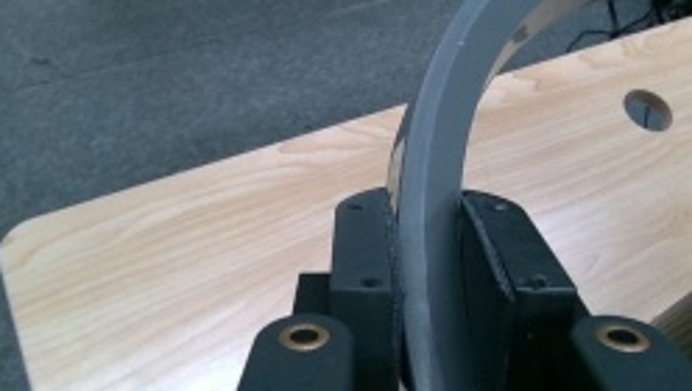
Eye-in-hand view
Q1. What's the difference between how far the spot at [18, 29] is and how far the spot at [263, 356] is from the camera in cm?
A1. 128.2

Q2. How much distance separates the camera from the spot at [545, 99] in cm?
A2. 55.0

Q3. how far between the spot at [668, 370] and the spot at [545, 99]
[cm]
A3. 52.1

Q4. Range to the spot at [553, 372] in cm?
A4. 7.5

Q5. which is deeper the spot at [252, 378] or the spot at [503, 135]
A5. spot at [503, 135]

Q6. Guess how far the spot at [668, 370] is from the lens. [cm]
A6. 6.3

